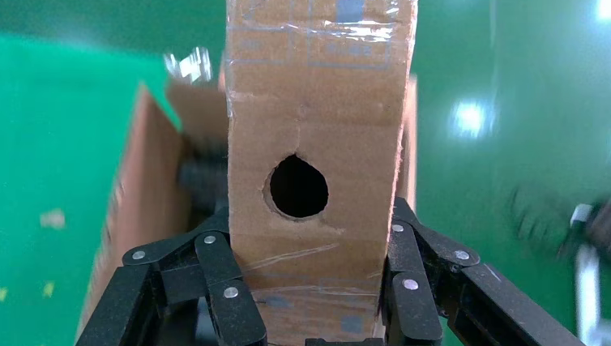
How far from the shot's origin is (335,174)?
10.0 cm

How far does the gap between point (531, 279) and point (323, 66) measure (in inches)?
21.63

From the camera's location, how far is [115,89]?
1.614ft

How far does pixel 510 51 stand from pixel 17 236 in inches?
29.53

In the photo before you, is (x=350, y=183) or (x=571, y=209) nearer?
(x=350, y=183)

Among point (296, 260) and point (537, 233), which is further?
point (537, 233)

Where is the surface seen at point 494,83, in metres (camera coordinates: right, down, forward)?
(0.286, -0.136, 0.536)

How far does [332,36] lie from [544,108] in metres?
0.573

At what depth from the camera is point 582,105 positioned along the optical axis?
21.27 inches

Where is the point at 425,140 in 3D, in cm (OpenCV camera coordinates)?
(17.6, -4.7, 51.8)

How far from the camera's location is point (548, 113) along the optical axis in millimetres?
535

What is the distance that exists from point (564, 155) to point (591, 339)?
0.866 feet

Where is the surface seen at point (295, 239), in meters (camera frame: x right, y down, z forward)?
(-0.003, 0.020, 0.106)

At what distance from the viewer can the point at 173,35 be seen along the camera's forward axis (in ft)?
1.668

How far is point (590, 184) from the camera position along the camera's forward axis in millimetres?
525

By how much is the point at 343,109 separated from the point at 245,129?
0.091 feet

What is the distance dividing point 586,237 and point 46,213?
2.494 feet

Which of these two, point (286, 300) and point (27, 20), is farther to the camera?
point (27, 20)

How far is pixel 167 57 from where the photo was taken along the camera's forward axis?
50.3cm

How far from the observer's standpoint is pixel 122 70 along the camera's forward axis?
0.495m

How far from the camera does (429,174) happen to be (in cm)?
51.2
